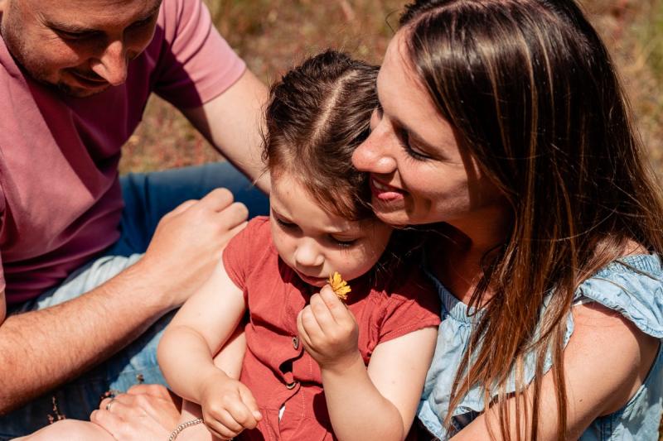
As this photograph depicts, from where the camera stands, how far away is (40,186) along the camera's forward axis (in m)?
2.99

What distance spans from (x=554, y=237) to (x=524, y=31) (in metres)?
0.56

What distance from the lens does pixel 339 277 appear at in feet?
7.46

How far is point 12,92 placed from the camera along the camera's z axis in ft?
9.31

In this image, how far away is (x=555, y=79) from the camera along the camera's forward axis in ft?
6.84

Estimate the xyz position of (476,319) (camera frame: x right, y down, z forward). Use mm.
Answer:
(429, 295, 2525)

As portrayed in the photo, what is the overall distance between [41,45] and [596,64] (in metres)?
1.69

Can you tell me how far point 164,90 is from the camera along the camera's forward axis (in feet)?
12.0

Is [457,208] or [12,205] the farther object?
[12,205]

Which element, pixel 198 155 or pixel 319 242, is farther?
pixel 198 155

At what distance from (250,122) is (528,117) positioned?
5.73ft

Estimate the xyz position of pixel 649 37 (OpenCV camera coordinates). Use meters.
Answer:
(2.19, -1.26, 5.86)

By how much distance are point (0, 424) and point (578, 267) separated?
2.21 meters

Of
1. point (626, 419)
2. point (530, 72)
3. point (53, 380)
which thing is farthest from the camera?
point (53, 380)

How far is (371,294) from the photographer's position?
2521 mm

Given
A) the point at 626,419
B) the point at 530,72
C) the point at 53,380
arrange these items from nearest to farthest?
the point at 530,72 < the point at 626,419 < the point at 53,380

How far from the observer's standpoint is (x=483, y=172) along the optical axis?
85.4 inches

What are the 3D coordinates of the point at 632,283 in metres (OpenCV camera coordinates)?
(0.82, 0.17, 2.31)

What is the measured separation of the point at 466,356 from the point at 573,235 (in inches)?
19.3

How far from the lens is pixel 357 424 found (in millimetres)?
2283

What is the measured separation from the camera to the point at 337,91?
2.38 metres

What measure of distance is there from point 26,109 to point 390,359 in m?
1.50
